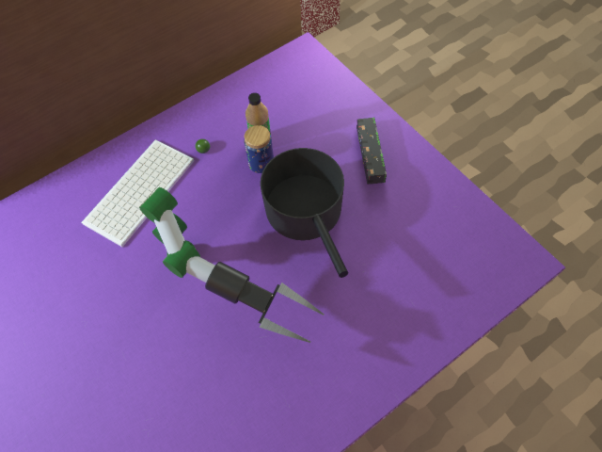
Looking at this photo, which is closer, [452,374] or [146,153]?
[146,153]

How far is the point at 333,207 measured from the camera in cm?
128.2

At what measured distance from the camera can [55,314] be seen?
1.287 metres

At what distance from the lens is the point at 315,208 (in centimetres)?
140.3

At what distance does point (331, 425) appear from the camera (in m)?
1.150

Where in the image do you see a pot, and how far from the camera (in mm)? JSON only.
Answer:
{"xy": [305, 195], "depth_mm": 1423}

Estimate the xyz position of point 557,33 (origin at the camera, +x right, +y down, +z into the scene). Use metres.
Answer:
(1.236, -0.927, 2.665)

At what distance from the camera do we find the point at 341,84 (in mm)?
1611

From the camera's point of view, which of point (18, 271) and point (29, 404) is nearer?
point (29, 404)

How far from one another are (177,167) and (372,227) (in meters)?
0.537

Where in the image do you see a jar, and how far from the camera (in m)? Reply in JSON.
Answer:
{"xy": [258, 148], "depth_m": 1.369}

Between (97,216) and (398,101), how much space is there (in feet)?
5.064

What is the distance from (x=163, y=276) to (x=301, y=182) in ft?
1.388

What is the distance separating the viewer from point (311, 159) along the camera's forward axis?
1.390m

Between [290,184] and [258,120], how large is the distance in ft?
0.602

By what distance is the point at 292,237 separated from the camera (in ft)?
4.461

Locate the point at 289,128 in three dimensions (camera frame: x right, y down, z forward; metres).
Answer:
(-0.033, -0.271, 1.536)

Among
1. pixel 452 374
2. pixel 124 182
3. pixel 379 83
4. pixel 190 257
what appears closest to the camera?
pixel 190 257

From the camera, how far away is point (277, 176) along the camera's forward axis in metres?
1.411
